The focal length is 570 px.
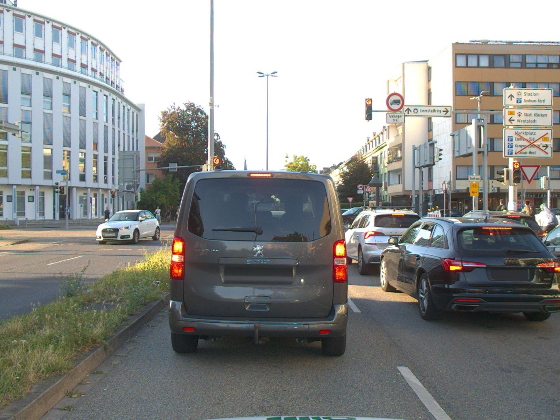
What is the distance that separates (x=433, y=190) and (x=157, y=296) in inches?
2325

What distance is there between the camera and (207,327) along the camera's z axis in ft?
17.6

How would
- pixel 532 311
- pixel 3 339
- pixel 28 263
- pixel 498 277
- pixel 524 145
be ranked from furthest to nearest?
pixel 524 145 > pixel 28 263 > pixel 532 311 > pixel 498 277 > pixel 3 339

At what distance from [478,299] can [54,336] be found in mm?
5069

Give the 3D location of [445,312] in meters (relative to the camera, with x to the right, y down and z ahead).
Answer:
(2.30, 1.36, 7.86)

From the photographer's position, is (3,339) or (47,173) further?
(47,173)

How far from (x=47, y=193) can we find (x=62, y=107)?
9201mm

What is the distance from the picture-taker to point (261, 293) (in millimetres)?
5481

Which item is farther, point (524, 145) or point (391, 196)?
point (391, 196)

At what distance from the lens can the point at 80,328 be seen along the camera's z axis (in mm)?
5751

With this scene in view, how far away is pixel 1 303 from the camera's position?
907 centimetres

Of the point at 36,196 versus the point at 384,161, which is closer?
the point at 36,196

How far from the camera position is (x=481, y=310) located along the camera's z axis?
24.0 feet

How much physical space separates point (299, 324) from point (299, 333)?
3.4 inches

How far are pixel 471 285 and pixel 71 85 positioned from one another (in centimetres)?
6360

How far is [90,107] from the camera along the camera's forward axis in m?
66.5

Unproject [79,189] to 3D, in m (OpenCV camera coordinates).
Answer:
(-23.65, -2.31, 66.86)

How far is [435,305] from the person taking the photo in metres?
7.84

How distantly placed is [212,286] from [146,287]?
2.89 metres

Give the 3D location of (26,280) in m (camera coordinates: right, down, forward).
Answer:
(-5.54, 1.47, 12.36)

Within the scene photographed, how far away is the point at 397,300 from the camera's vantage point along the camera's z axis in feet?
32.0

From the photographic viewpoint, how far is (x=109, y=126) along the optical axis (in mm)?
71008

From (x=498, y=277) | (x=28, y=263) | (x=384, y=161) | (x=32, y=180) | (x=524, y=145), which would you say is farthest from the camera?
(x=384, y=161)
